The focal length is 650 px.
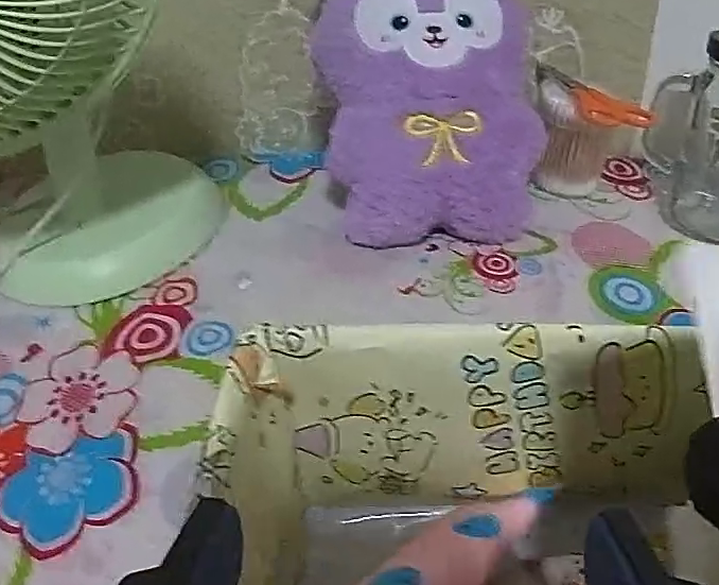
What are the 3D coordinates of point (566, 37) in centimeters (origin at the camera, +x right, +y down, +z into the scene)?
(15.7, -20.0, 46.1)

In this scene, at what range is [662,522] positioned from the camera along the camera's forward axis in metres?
0.223

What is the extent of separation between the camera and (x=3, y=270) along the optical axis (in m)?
0.382

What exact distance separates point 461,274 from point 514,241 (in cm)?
5.4

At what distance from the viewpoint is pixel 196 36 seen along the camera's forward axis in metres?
0.460

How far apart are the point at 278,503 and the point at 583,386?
10.8cm

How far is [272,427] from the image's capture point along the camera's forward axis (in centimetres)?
20.3

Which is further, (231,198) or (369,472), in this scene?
(231,198)

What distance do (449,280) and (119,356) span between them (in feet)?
0.632

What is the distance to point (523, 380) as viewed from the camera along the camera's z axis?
203 mm

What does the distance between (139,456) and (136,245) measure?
152 mm

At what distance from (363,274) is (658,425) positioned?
21.2 centimetres

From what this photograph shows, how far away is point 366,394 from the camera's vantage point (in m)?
0.206

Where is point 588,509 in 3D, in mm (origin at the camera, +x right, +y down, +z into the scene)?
(87, 83, 230)

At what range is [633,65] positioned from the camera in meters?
0.471

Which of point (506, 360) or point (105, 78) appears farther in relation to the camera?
point (105, 78)

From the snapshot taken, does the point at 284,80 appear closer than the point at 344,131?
No

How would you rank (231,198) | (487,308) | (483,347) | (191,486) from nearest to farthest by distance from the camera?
(483,347) → (191,486) → (487,308) → (231,198)

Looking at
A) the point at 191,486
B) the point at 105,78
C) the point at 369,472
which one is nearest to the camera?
the point at 369,472

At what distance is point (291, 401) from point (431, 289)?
0.595 feet

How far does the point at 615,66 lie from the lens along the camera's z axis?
47.2 cm

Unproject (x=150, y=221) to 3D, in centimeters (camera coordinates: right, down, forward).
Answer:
(-13.5, -4.7, 40.5)

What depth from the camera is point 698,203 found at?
401 mm
